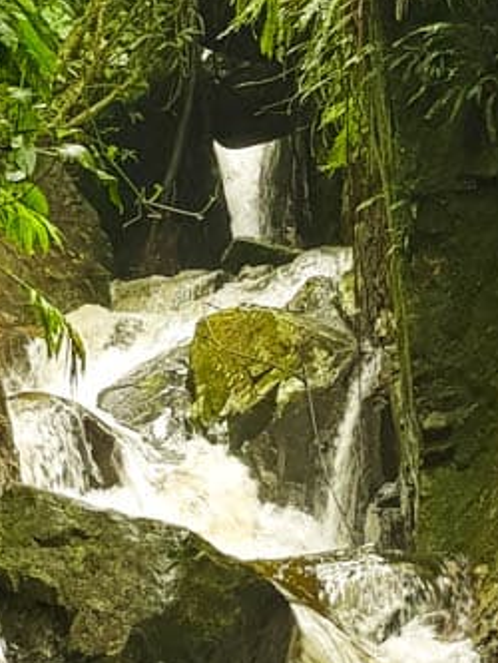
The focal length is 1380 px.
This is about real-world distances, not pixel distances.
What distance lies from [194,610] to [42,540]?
2.80 feet

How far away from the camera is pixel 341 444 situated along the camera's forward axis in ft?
33.0

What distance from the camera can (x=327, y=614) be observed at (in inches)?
283

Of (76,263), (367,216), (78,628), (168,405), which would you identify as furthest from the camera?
(76,263)

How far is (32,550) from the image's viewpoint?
666 cm

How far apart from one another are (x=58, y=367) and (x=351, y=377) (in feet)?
12.4

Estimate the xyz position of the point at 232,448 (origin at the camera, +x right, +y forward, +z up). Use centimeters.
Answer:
(-14, 1112, -94)

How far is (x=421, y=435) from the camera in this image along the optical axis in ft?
24.8

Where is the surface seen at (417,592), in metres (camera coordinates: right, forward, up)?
(0.86, 7.11, -1.34)

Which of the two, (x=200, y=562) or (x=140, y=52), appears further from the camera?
(x=140, y=52)

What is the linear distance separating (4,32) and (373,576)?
483 centimetres

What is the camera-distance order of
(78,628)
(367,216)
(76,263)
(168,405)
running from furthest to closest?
1. (76,263)
2. (168,405)
3. (367,216)
4. (78,628)

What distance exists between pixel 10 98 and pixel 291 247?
503 inches

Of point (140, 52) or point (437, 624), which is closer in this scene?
point (437, 624)

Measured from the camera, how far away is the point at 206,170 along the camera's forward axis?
17.4m

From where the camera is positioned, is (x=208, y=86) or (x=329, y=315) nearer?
(x=329, y=315)

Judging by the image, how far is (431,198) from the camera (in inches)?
303

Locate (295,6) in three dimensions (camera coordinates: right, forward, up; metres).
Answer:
(0.30, 8.82, 2.08)

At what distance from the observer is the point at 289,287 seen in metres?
13.9

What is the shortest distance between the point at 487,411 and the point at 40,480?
3.70 m

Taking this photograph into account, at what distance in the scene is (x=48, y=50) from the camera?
3.28m

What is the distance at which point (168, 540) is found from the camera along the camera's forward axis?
671 centimetres

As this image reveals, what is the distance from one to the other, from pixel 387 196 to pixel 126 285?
28.5 feet
